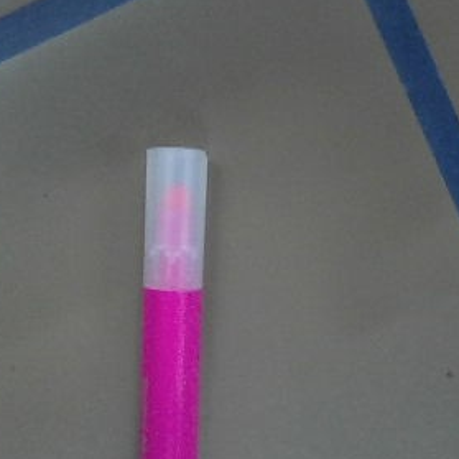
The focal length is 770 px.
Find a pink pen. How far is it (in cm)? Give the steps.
Position in the image: (176, 170)
Edge pixels: (143, 400), (197, 402)
Apparent size = √((197 − 143)² + (402 − 400)²) = 54 px
Real size ≈ 1.4 cm
Depth = focal length × real size ÷ apparent size = 770 × 1.4 ÷ 54 = 20.0 cm
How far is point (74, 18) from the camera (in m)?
0.20
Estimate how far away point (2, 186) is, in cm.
19.9
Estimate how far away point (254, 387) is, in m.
0.21
